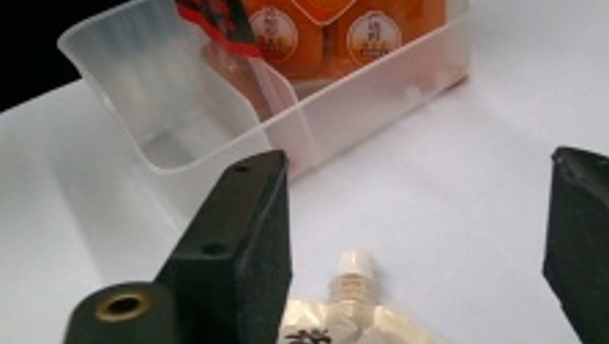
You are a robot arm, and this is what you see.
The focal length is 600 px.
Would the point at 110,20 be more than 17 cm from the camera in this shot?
yes
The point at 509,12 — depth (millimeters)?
450 mm
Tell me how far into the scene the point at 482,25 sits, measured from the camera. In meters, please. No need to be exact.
0.45 m
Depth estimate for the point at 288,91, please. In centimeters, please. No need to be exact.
32 cm
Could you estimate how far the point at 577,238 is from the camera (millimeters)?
88 mm
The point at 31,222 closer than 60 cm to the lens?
yes
